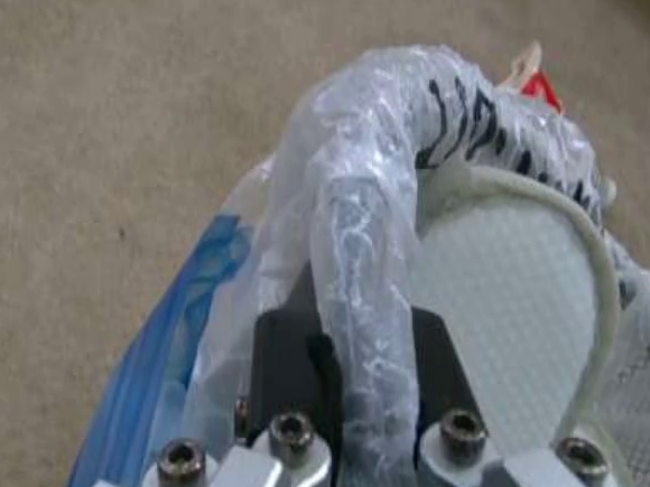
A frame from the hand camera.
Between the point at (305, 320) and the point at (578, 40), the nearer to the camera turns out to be the point at (305, 320).
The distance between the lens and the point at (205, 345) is 13.9 cm.
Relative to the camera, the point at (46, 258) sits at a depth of 42.6 cm.
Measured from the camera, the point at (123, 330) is 42.2 cm away.
